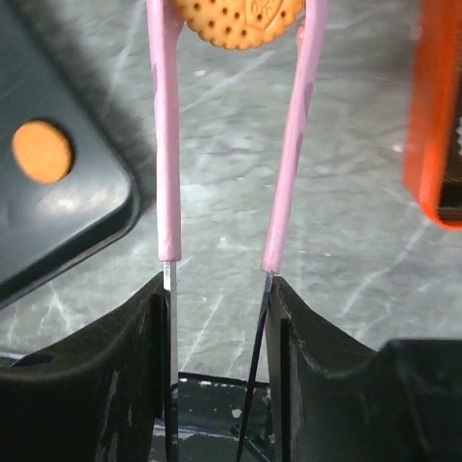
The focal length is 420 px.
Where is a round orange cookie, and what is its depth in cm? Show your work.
Position in the image: (42, 149)
Edges: (19, 128), (65, 174)
Span in pixels = √((65 - 19)² + (174 - 128)²) = 65 px
Actual span ≈ 4.3 cm
Depth = focal length · actual span / span in pixels = 420 · 4.3 / 65 = 27.8 cm
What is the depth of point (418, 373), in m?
0.033
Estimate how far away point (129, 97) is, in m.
0.276
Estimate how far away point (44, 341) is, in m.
0.378
